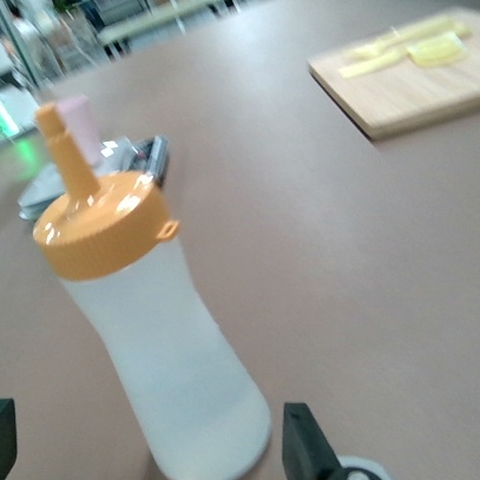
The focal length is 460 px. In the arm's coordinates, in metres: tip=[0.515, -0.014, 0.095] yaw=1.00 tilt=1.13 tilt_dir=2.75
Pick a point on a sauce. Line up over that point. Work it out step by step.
Sauce: at (151, 344)
Going straight down, the gripper lands: below the image
Error right in the image ≈ -0.003 m
Error up in the image ≈ 0.034 m
Image right, in the arm's axes = (cos(yaw), sin(yaw)) = (cos(1.00), sin(1.00)) = (0.540, 0.841)
Image up, in the arm's axes = (-sin(yaw), cos(yaw)) = (-0.841, 0.540)
Move = error right × image right + error up × image up = -0.003 × (0.540, 0.841) + 0.034 × (-0.841, 0.540) = (-0.030, 0.016) m
Target = tip + move = (0.515, -0.014) + (-0.030, 0.016) = (0.485, 0.002) m
Length of the move = √((-0.030)² + 0.016²) = 0.034 m
Already lined up (within 0.02 m)? 0.034 ≥ 0.02, so no
